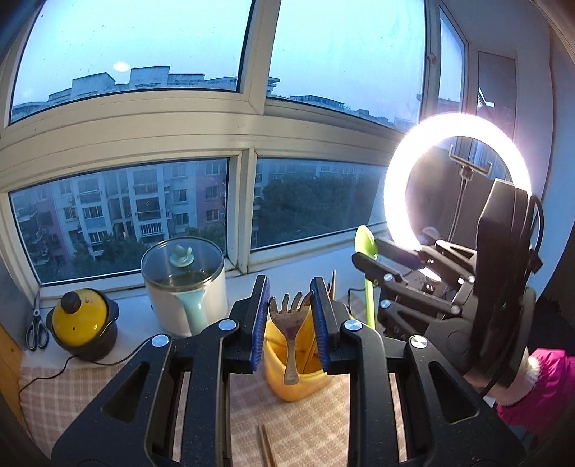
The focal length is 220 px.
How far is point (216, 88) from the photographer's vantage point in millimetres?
378

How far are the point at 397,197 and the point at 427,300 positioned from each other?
20.3 cm

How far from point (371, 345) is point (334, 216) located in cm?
76.1

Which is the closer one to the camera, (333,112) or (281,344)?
(281,344)

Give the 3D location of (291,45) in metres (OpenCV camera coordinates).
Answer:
(0.009, -0.483, 0.442)

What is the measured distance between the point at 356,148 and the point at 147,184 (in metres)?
0.579

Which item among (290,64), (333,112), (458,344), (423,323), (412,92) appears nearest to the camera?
(458,344)

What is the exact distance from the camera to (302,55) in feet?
1.544

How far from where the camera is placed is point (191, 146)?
0.388 metres

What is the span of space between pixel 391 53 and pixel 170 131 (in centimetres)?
85.7

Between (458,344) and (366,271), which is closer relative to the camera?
(458,344)

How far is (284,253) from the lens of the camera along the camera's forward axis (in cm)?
69.4

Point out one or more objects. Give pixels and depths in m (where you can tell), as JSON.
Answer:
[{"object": "pink sleeve", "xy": [539, 387]}, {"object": "white electric pot", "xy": [185, 287], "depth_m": 0.321}, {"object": "yellow utensil holder", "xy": [304, 389], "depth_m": 0.260}, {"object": "lit ring light", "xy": [456, 183]}, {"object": "yellow-lidded black pot", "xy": [84, 327]}, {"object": "metal fork", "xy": [290, 330], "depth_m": 0.113}]

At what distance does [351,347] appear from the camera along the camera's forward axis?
6.9 cm

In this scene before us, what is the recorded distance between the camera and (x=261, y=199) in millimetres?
604

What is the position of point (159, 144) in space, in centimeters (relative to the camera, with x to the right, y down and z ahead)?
(-24.6, -15.8, 34.9)

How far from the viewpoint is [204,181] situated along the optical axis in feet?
1.638

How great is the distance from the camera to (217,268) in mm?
378
